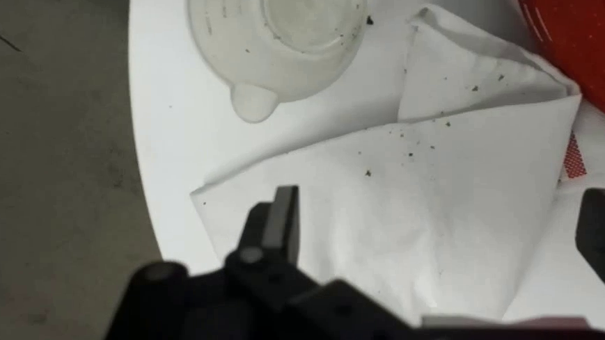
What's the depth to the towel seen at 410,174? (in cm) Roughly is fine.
32
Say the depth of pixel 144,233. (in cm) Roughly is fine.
137
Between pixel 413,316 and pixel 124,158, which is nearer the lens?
pixel 413,316
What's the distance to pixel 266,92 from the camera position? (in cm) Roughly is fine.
25
